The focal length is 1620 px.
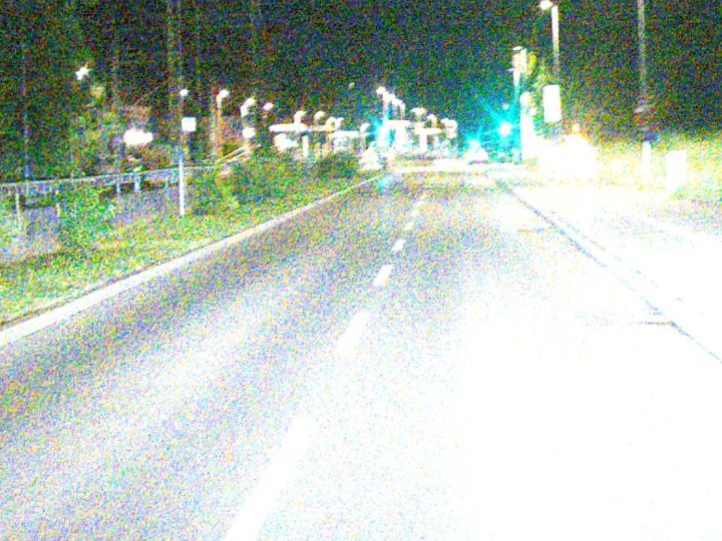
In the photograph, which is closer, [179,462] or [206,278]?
[179,462]

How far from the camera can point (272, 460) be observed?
342 inches

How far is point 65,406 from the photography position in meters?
10.9

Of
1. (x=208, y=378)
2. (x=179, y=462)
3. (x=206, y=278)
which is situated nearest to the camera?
(x=179, y=462)

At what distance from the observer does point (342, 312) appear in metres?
16.5

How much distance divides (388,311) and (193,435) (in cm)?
684

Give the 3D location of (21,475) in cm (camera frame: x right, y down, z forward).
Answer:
(-167, 96, 853)

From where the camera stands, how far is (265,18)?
2031 inches

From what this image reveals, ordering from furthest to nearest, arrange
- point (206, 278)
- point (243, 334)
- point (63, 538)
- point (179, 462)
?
point (206, 278), point (243, 334), point (179, 462), point (63, 538)

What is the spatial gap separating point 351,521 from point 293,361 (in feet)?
18.1

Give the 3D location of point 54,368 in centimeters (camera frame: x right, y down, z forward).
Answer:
(-231, 70, 1302)

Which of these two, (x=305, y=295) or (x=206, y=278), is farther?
(x=206, y=278)

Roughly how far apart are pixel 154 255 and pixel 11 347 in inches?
427

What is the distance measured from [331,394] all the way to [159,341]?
4.08 metres

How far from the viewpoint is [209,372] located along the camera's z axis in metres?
12.3

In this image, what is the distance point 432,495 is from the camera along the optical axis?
7.60 m

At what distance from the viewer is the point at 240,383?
1176 cm

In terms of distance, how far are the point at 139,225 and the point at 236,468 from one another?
21.2m

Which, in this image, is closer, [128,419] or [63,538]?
[63,538]

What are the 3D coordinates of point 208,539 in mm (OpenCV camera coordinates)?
(-617, 1055, 6977)

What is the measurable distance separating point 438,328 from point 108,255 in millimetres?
10803

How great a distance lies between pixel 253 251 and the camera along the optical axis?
27.1 meters

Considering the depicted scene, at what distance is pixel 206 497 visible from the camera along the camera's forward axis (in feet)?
25.8
